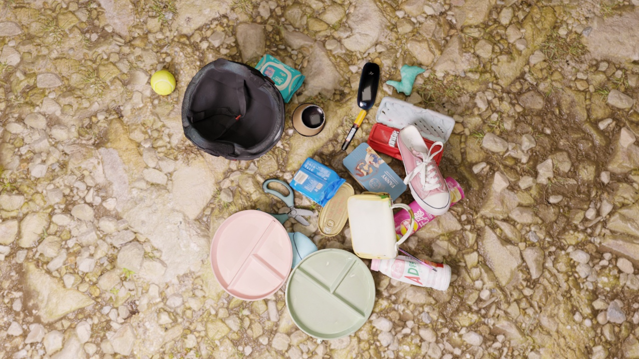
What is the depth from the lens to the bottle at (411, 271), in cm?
116.8
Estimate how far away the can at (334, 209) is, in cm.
119.9
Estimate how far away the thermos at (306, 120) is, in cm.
119.2
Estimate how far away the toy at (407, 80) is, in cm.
125.5
